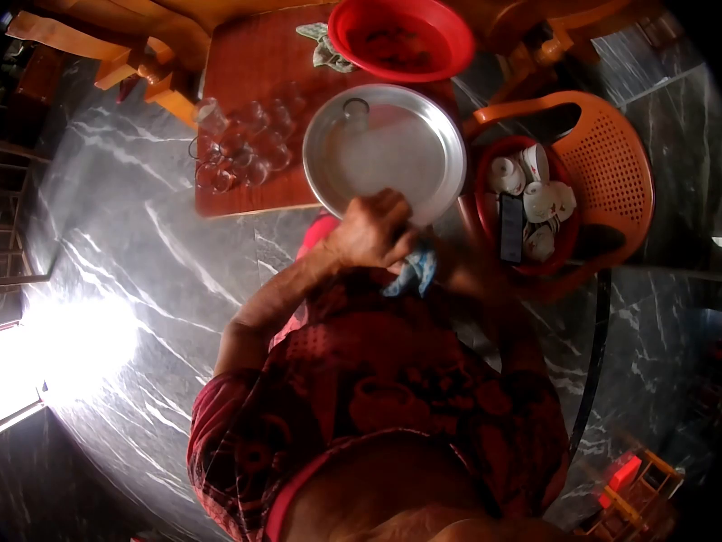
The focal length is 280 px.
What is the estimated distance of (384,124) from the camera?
0.508m

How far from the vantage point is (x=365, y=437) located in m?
0.180

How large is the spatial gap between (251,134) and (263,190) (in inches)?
5.17

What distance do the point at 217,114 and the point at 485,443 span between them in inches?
26.98

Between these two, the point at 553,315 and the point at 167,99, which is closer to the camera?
the point at 167,99

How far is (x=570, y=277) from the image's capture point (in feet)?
1.858

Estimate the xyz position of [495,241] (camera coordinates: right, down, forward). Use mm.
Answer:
(312, -67, 590)

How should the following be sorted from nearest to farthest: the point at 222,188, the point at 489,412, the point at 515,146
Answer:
the point at 489,412, the point at 222,188, the point at 515,146

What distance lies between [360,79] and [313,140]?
0.194 meters

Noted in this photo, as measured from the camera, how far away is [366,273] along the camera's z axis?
0.466 m

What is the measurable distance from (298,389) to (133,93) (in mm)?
1781

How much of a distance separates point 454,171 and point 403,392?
429 mm

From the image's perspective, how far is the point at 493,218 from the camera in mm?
600

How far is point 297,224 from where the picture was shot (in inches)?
39.82

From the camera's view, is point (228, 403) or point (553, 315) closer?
point (228, 403)

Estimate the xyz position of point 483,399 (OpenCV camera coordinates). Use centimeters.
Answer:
(12.6, 12.8, 24.0)

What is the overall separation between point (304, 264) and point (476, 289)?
0.828ft

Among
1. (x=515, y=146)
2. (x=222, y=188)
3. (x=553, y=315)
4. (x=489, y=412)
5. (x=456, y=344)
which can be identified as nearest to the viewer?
(x=489, y=412)

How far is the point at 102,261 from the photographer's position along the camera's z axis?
97.3 centimetres

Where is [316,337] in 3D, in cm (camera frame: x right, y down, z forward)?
(-5.3, 7.9, 32.3)

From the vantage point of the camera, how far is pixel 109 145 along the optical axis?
948mm

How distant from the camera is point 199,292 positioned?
96.2 cm

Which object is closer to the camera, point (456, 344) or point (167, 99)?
point (456, 344)
